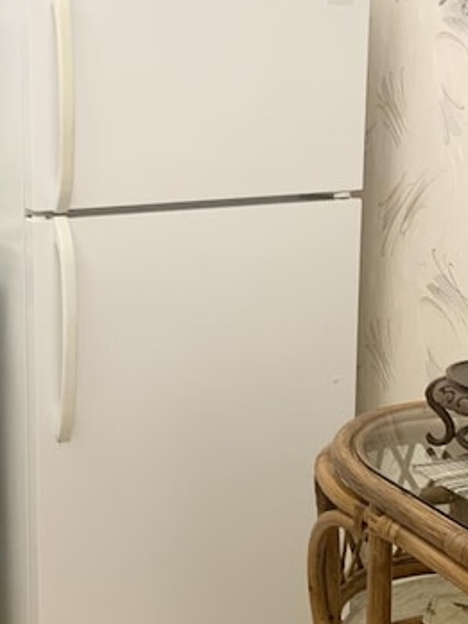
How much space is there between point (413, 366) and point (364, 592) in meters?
0.70

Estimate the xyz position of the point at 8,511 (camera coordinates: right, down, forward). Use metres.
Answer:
(-0.48, 0.42, 2.45)

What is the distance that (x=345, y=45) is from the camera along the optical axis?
7.93ft

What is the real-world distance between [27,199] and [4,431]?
54 cm

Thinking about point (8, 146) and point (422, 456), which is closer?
point (422, 456)

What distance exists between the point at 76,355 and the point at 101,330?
84 mm

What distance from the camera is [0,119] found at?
2252 millimetres

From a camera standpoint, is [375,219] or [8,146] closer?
[8,146]

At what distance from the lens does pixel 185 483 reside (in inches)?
96.3

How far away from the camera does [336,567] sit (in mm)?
1856

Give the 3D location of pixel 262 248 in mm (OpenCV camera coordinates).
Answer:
(58, -133, 2423)

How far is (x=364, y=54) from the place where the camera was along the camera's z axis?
8.03 feet

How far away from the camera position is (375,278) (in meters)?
2.74

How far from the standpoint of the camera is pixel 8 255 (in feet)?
7.57

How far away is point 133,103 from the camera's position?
7.22ft

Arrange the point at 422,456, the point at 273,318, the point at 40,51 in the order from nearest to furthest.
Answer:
the point at 422,456 < the point at 40,51 < the point at 273,318

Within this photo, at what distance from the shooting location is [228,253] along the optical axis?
2379 mm

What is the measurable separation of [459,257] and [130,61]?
0.80 meters

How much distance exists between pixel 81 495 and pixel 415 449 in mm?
809

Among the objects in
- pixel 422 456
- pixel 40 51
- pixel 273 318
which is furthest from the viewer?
pixel 273 318

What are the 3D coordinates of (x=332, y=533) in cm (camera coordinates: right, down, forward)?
(15, 34, 181)

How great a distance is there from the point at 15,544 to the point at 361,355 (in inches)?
36.8
